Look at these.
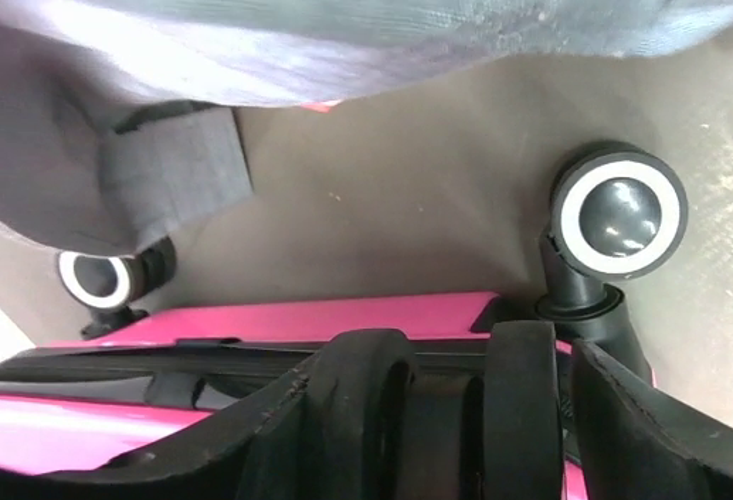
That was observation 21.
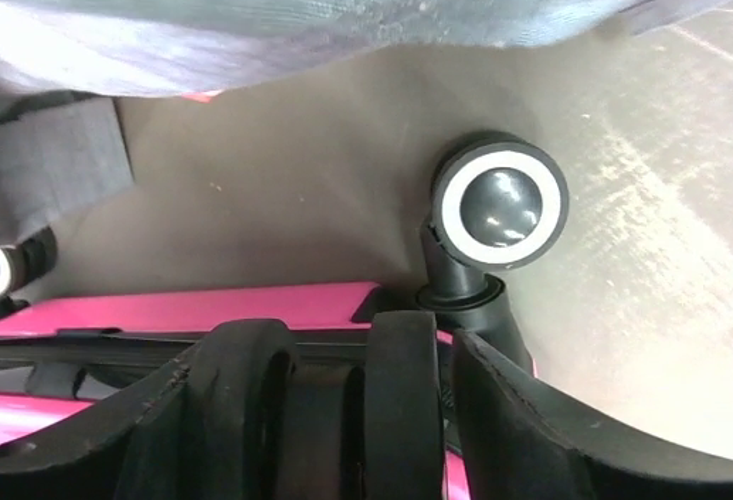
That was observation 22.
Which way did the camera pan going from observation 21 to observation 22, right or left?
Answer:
right
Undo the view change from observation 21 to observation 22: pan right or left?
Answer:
left
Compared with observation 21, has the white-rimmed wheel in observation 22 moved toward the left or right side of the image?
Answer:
left
